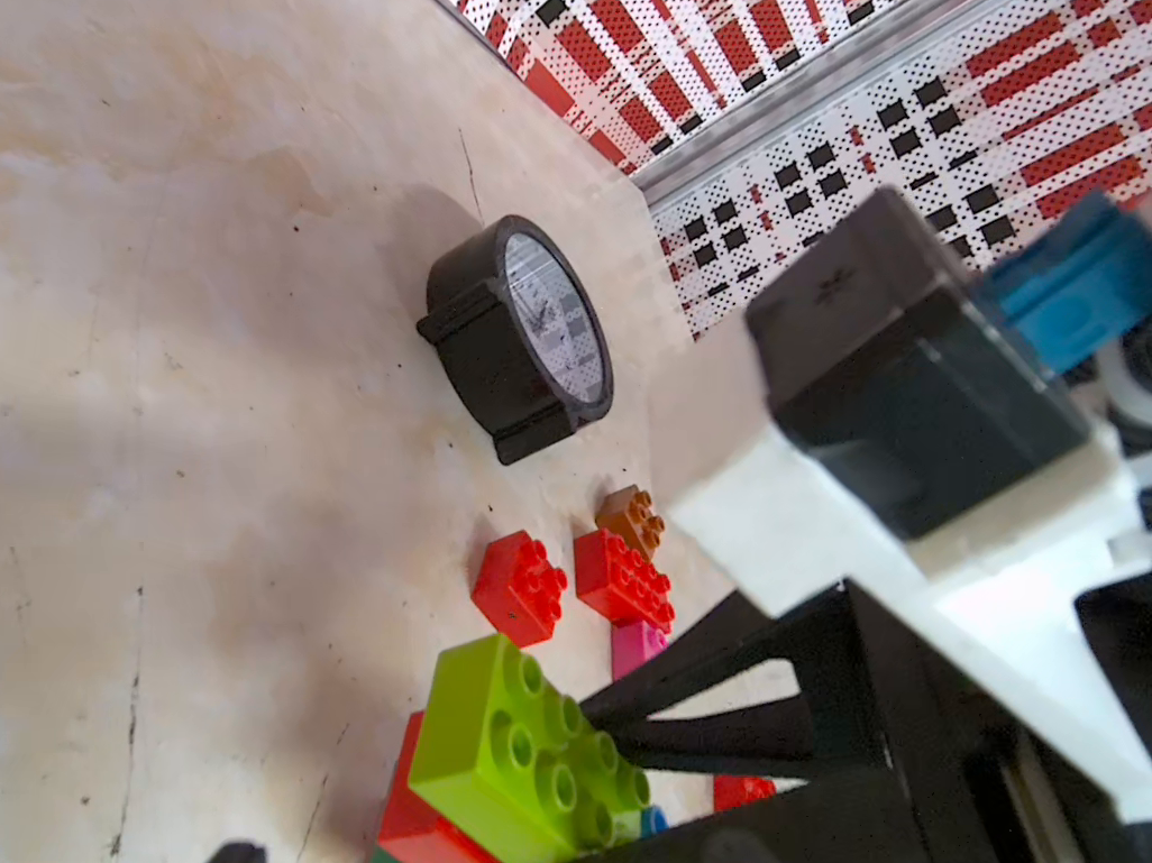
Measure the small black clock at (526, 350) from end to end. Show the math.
Physical span ≈ 9.8 cm
Endpoints: (461, 244), (576, 431)
Span in pixels = sqrt((576 - 461)^2 + (431 - 244)^2) = 220 px
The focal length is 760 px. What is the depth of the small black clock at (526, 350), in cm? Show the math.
Depth = focal length * physical span / span in pixels = 760 * 9.8 / 220 = 33.9 cm
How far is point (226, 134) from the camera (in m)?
0.282
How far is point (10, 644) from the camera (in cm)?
16.5
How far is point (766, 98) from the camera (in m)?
0.761
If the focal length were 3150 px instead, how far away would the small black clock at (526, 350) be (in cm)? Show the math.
Depth = focal length * physical span / span in pixels = 3150 * 9.8 / 220 = 140.3 cm
